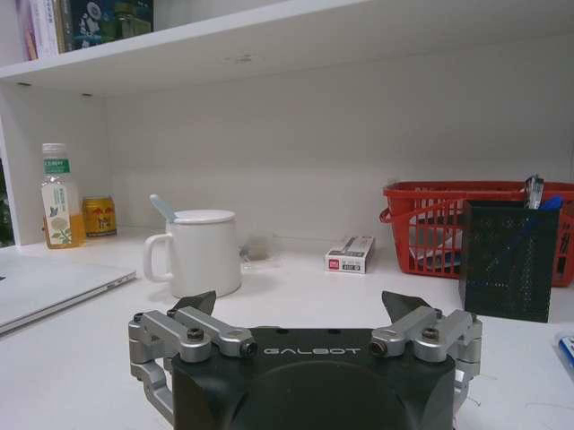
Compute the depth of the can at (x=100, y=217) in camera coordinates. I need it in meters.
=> Roughly 0.754 meters.
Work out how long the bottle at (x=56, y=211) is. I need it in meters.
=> Roughly 0.204 meters.
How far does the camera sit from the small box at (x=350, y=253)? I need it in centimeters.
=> Roughly 50.9 centimeters.
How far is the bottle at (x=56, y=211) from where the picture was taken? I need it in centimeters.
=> Roughly 67.2 centimeters.
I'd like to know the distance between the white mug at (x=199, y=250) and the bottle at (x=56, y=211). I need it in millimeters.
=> Roughly 438 millimeters.
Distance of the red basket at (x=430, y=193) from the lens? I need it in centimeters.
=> Roughly 43.2 centimeters.
